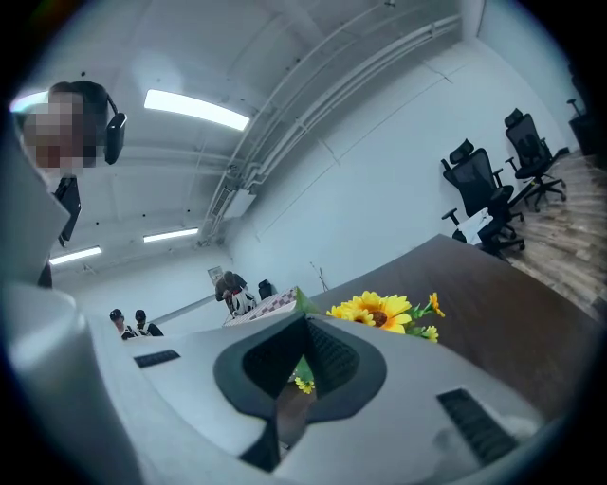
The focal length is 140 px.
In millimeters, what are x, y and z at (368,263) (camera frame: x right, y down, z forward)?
(1044, 400, 2160)

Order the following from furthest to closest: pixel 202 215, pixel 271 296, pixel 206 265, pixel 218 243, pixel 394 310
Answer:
pixel 218 243 → pixel 206 265 → pixel 202 215 → pixel 271 296 → pixel 394 310

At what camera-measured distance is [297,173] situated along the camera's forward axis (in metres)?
2.56

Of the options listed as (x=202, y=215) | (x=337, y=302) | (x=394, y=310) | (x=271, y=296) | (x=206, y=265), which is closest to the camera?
(x=394, y=310)

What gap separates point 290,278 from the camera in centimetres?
311.4

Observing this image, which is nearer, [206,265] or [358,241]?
[358,241]

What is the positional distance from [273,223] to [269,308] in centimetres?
193.9

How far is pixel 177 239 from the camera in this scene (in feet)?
10.22

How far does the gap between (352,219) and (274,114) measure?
7.212 feet

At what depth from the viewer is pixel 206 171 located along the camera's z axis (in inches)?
85.15

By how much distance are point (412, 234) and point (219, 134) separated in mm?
3446

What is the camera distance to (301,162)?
8.081ft

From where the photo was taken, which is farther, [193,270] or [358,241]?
[193,270]

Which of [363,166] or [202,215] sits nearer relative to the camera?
[363,166]

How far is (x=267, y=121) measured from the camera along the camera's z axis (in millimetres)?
2171

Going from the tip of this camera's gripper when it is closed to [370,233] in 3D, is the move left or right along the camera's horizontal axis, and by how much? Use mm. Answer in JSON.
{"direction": "right", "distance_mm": 1030}

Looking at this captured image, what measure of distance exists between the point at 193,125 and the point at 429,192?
354.1 cm

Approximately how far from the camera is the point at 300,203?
2.65m

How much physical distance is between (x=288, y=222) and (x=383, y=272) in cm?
241.9

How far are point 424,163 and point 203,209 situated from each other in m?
4.48

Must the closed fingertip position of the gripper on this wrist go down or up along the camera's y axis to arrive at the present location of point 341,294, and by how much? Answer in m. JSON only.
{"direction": "down", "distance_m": 0.228}

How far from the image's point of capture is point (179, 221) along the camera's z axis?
109.19 inches

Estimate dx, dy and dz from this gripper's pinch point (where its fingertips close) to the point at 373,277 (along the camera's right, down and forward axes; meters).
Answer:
(0.345, 0.132, 0.534)

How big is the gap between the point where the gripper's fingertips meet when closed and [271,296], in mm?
2398

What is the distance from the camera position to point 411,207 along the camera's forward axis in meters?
1.69

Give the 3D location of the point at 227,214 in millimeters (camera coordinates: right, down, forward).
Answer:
(-1737, -557, 3015)

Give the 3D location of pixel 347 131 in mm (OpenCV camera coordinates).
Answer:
(705, -1721, 1911)
